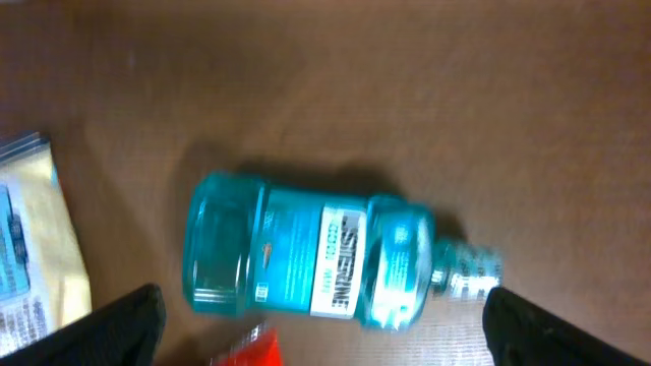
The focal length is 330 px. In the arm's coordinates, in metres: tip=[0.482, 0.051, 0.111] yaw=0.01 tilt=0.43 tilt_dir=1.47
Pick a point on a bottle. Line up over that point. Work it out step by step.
Bottle: at (315, 253)
Spot straight below the gripper: (315, 249)
Error right in the image ~ 0.000 m
Error up in the image ~ -0.002 m
Image right, in the arm's axes = (cos(yaw), sin(yaw)) = (cos(0.01), sin(0.01)) = (1.000, 0.010)
Image up, in the arm's axes = (-sin(yaw), cos(yaw)) = (-0.010, 1.000)
Move = error right * image right + error up * image up = 0.000 * (1.000, 0.010) + (-0.002) * (-0.010, 1.000) = (0.000, -0.002) m
Target = tip + move = (0.482, 0.051) + (0.000, -0.002) = (0.482, 0.049) m
Length of the move = sqrt(0.000**2 + (-0.002)**2) = 0.002 m
Already lined up (within 0.02 m)? 0.002 < 0.02, so yes
